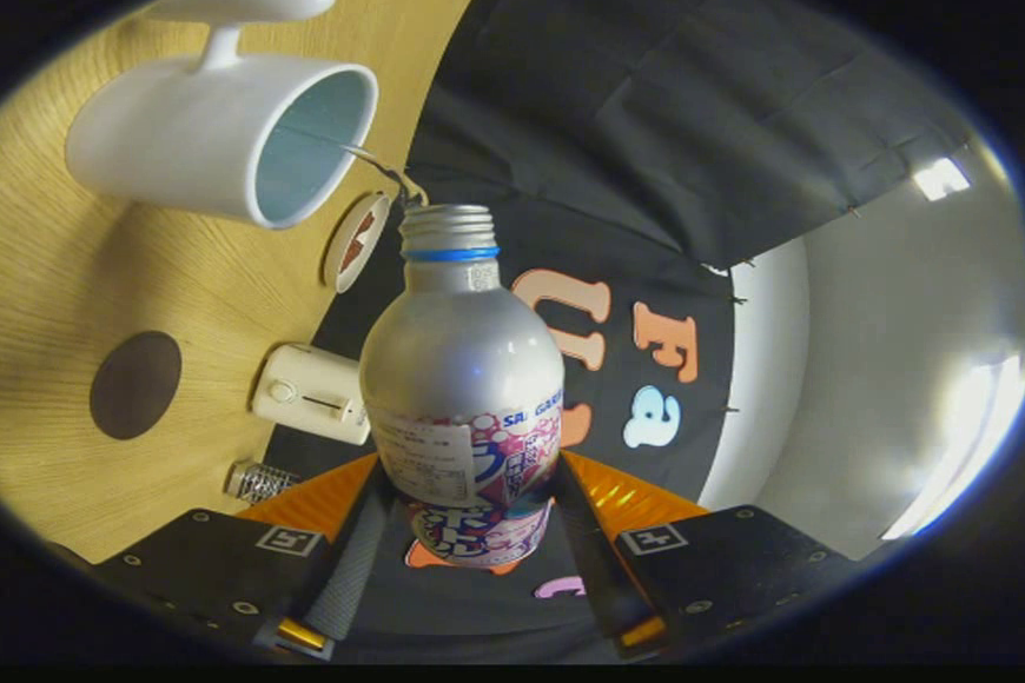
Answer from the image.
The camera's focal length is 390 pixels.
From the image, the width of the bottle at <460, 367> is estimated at 5.8 centimetres.
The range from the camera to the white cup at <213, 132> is 8.8 centimetres.
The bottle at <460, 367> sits 9.8 centimetres from the camera.
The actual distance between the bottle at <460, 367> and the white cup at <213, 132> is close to 11.3 centimetres.
